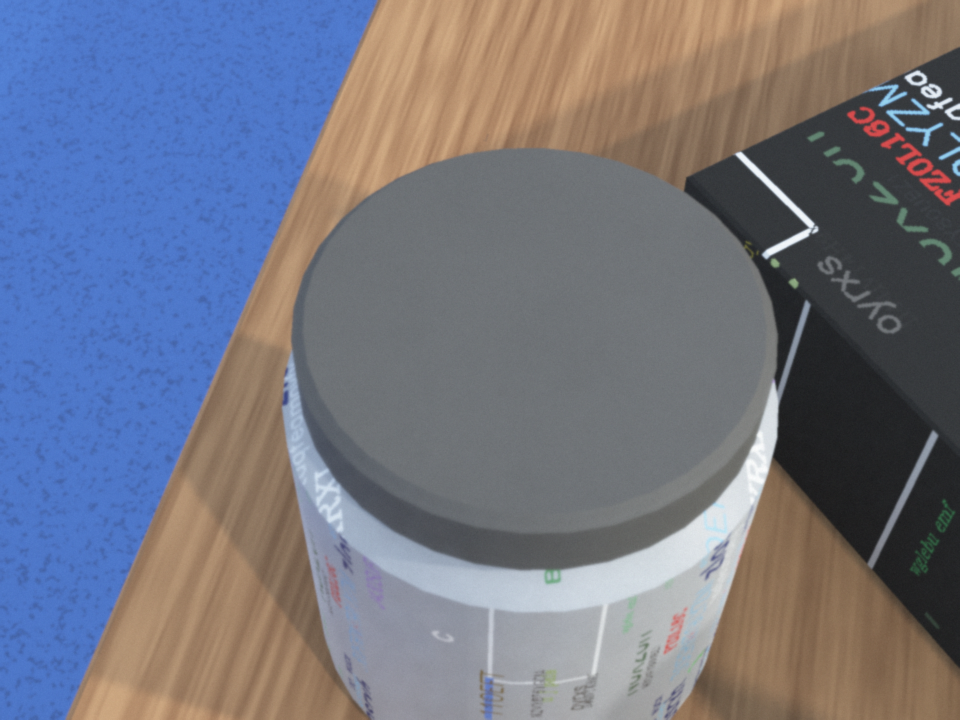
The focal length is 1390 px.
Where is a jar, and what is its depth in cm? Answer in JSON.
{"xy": [528, 437], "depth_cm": 20.2}
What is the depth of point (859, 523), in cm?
29.5
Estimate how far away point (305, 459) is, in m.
0.221
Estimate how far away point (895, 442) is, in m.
0.270
